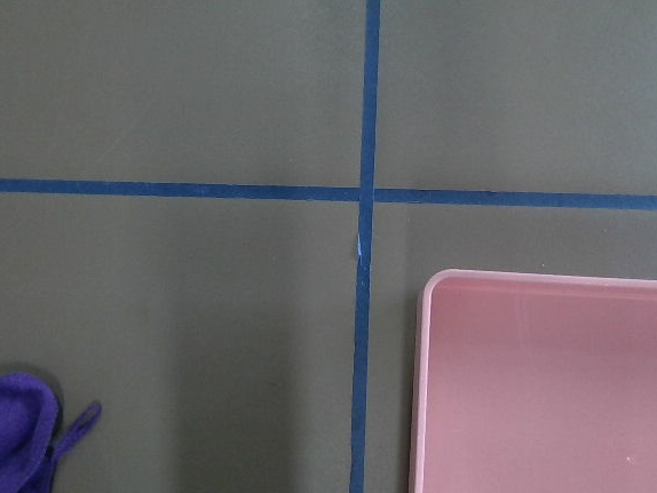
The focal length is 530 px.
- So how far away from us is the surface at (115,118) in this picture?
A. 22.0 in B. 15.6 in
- B
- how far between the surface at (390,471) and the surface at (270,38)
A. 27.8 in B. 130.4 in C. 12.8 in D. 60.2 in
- C
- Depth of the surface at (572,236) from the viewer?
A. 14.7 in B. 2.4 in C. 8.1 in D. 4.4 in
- A
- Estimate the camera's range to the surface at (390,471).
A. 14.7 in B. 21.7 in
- A
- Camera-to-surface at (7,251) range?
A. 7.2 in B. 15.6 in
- B
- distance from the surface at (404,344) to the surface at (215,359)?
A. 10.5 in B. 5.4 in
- B
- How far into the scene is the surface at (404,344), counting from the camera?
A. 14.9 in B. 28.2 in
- A
